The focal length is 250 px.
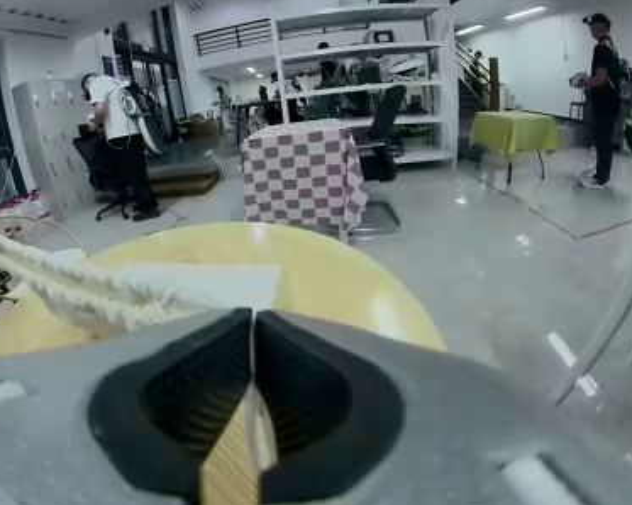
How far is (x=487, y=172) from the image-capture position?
2.73 metres

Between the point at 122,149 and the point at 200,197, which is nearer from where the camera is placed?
the point at 122,149

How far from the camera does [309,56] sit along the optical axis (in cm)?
224.4

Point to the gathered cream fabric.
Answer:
[94, 285]

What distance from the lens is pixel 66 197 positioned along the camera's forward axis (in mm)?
2332

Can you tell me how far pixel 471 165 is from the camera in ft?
9.82

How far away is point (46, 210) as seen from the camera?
202.8 cm

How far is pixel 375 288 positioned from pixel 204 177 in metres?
3.25

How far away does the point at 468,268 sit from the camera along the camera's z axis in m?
1.49

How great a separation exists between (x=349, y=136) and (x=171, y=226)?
177.6cm

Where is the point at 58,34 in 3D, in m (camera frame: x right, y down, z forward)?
(-3.664, -3.014, 1.610)

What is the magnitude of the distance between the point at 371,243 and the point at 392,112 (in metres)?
0.85

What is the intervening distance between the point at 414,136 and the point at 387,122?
2113mm

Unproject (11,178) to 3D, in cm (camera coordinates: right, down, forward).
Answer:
(-386.1, -67.3, 176.5)

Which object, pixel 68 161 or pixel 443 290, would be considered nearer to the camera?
pixel 443 290

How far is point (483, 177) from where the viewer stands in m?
2.62

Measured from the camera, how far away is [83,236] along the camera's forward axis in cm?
196.8
